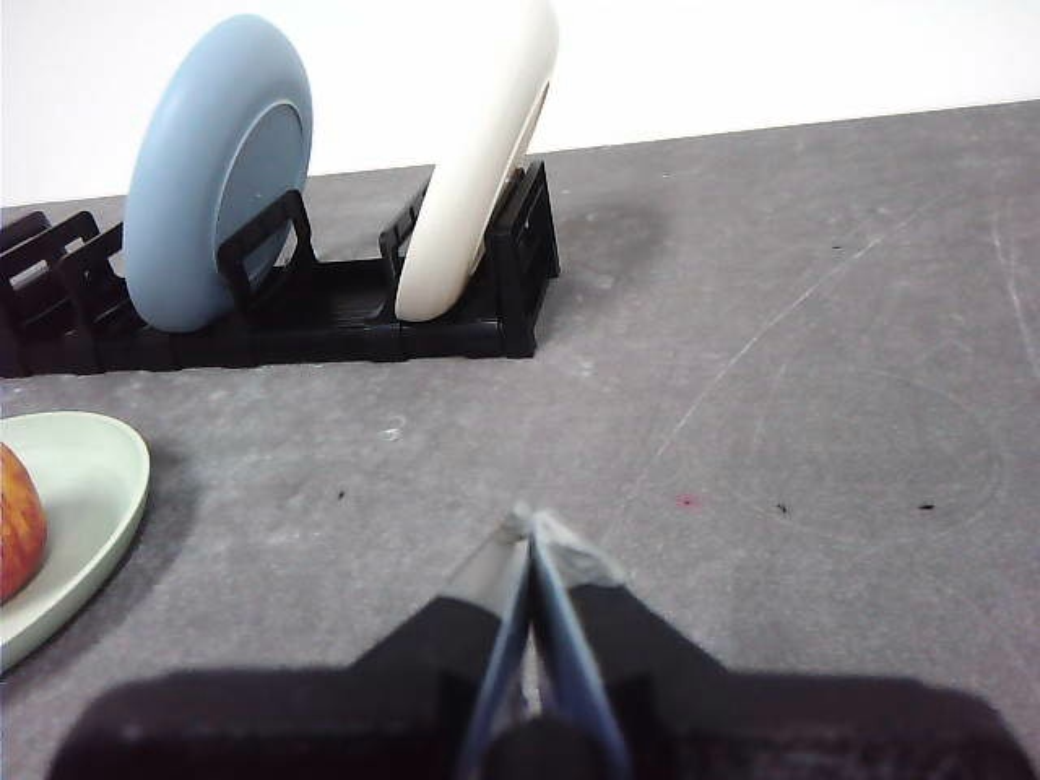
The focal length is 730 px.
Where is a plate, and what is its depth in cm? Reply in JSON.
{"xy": [225, 147], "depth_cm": 38.5}
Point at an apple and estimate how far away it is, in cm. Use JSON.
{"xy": [23, 527], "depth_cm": 30.4}
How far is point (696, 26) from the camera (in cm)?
67.6
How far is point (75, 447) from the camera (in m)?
0.38
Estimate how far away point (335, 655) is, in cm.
26.6
